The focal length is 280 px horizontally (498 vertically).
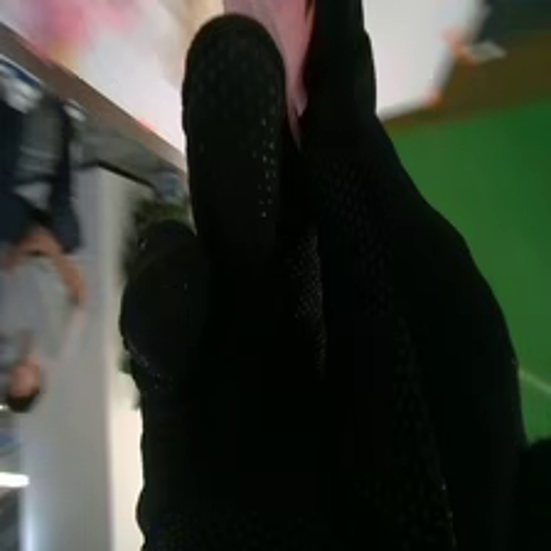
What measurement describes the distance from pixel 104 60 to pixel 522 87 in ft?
1.36

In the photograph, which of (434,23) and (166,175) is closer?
(434,23)

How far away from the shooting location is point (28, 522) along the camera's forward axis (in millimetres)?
2833

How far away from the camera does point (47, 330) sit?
213.6cm

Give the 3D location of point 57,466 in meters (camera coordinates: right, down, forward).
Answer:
(-2.233, 1.097, 2.791)

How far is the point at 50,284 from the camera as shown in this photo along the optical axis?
217.7 centimetres

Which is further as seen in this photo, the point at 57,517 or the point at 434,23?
the point at 57,517

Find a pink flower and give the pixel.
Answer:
(291, 35)

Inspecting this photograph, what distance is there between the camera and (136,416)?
3.02m

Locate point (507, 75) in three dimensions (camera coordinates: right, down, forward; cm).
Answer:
(23.4, -11.4, 28.1)

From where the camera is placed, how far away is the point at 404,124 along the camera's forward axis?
357mm

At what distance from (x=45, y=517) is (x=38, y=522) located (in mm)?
89

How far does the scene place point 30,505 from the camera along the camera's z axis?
2832 millimetres

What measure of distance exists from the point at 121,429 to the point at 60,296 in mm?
1029

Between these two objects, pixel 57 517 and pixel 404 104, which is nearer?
pixel 404 104

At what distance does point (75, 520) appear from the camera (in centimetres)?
274.9

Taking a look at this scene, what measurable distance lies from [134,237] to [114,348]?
2.371ft

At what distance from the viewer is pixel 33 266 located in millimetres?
2107
